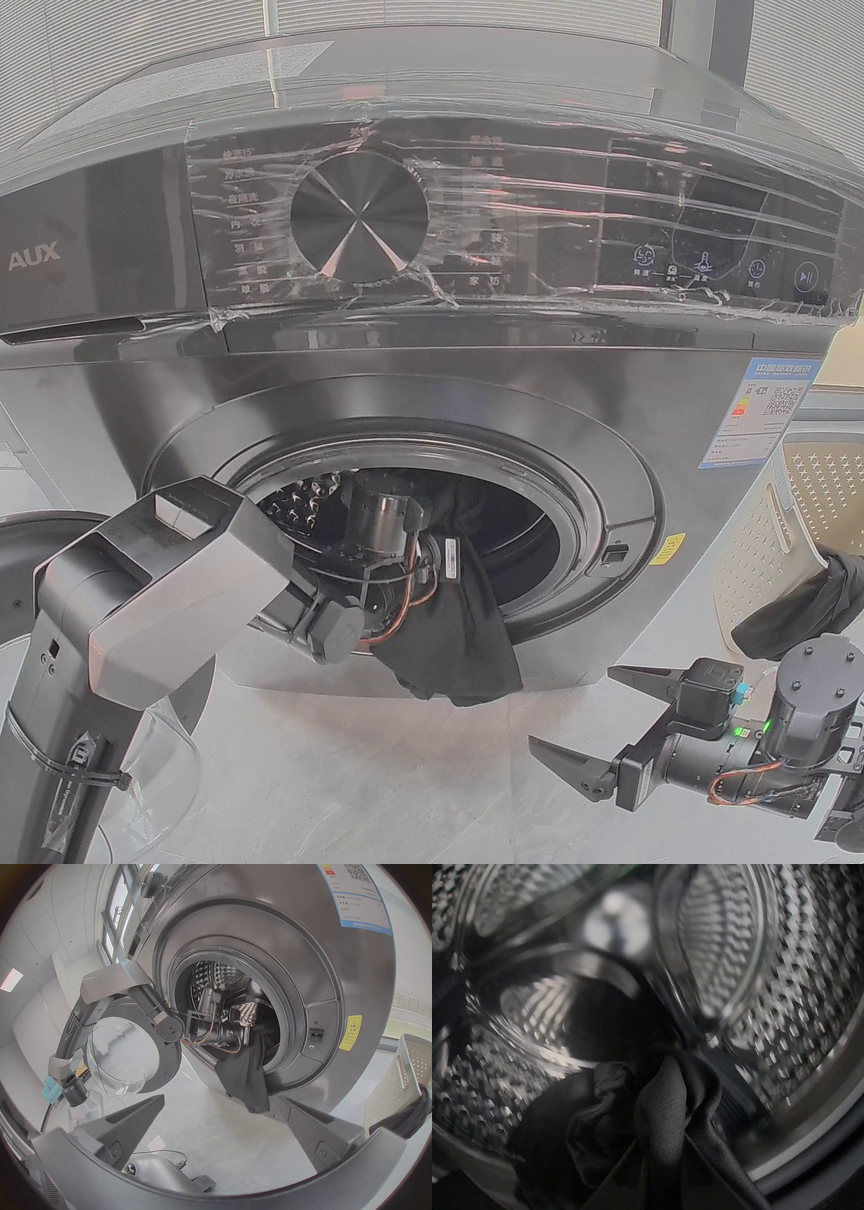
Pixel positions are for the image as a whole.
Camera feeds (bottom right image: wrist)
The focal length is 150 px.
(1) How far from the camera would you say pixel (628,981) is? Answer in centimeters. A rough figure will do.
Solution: The camera is 20 centimeters from pixel (628,981).
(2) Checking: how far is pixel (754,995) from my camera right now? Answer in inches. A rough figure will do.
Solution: I'd estimate 9 inches.
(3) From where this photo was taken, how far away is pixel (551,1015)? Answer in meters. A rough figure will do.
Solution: About 0.22 meters.
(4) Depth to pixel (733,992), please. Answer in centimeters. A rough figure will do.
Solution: That's 25 centimeters.
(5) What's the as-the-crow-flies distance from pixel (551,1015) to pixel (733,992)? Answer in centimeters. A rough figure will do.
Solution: Just about 32 centimeters.
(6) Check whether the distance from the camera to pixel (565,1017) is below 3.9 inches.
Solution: no
